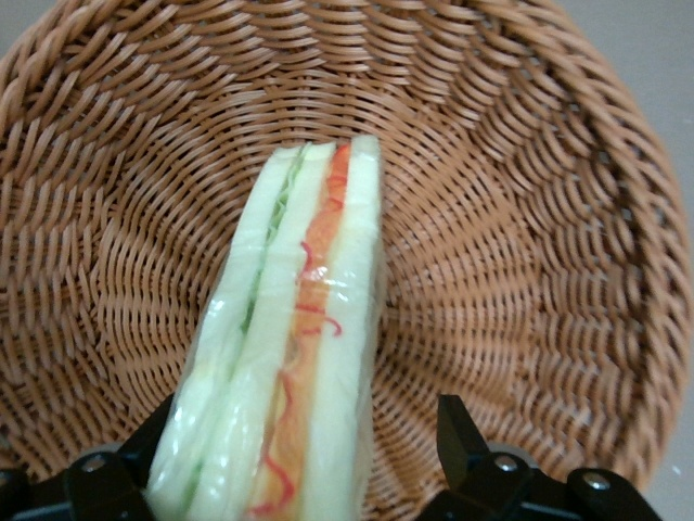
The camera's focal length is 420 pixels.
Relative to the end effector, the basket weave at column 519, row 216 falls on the right.
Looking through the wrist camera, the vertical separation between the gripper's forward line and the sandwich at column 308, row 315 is 1.7 inches up.
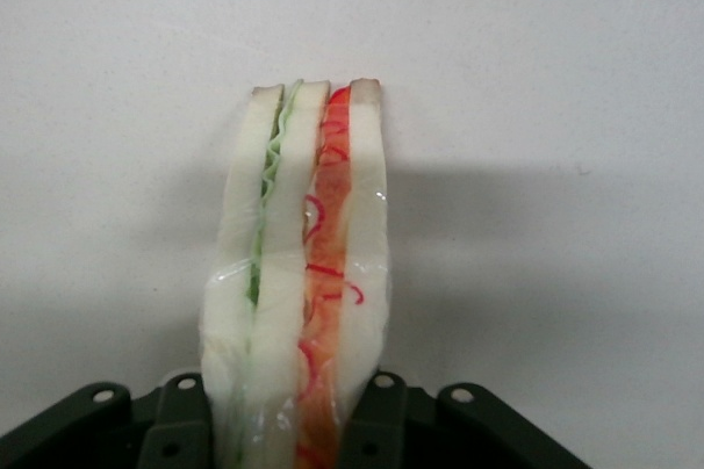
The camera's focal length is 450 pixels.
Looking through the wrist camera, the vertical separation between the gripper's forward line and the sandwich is 1.6 inches up.
